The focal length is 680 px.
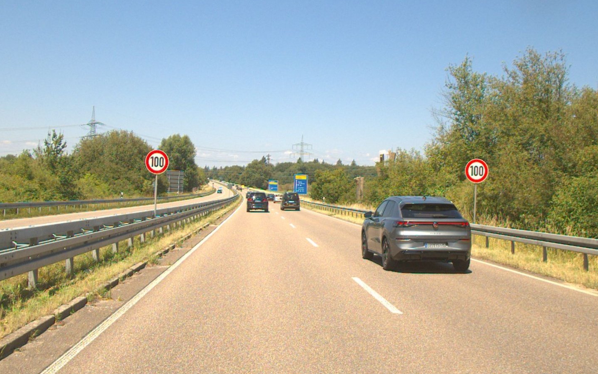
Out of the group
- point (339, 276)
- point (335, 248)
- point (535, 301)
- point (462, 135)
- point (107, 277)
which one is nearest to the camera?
point (535, 301)

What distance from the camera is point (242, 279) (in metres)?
12.1

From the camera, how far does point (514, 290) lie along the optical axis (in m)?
11.3

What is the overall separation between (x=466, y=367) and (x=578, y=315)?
371 cm

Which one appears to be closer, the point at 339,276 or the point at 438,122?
the point at 339,276

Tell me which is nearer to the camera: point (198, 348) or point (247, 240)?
point (198, 348)

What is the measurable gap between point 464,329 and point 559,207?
14.9 metres

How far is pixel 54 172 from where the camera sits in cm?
5603

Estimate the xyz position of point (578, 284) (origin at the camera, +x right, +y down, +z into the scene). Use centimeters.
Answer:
(498, 165, 1224)

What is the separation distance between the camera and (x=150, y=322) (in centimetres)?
812

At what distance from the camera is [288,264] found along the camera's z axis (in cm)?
1496

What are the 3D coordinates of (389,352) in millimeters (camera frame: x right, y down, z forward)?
(879, 1527, 6599)

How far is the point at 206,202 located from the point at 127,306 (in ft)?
118

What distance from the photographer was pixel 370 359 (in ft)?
21.2

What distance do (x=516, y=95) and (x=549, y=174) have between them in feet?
21.0

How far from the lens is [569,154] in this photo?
79.0 feet

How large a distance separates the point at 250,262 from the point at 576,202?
1082cm

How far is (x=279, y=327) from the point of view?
7792 mm

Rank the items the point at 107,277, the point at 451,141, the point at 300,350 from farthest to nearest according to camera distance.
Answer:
1. the point at 451,141
2. the point at 107,277
3. the point at 300,350

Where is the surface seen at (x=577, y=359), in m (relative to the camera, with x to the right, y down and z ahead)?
(2.62, 1.55, 6.47)

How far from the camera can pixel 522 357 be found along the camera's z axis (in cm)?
656

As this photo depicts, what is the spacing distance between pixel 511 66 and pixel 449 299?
21781mm

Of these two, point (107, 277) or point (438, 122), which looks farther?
point (438, 122)
